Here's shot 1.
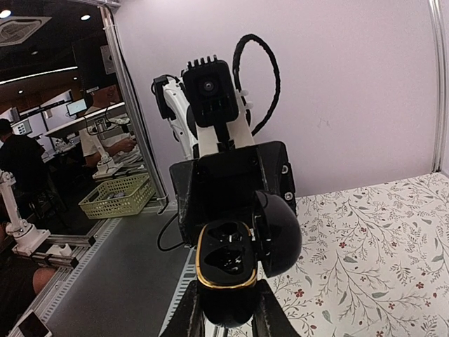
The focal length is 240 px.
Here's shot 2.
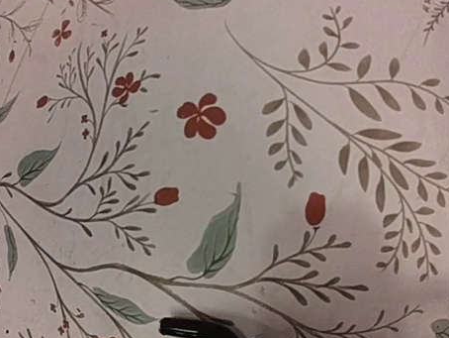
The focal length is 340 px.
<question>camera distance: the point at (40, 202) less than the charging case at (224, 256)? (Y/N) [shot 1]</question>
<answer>N</answer>
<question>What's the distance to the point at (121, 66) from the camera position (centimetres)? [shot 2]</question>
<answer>Estimated at 12.8 cm.</answer>
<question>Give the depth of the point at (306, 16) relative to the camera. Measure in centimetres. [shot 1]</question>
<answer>I'd say 55.1 cm.</answer>
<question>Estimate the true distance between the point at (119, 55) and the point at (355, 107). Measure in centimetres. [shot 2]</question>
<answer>Roughly 9.3 cm.</answer>
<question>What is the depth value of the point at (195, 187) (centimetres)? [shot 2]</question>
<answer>The camera is 11.0 cm from the point at (195, 187).</answer>
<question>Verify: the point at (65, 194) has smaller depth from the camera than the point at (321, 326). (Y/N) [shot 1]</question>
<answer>N</answer>
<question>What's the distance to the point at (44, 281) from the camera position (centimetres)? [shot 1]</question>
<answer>The depth is 56.2 cm.</answer>
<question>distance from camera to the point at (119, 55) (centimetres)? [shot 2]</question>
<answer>12.9 cm.</answer>
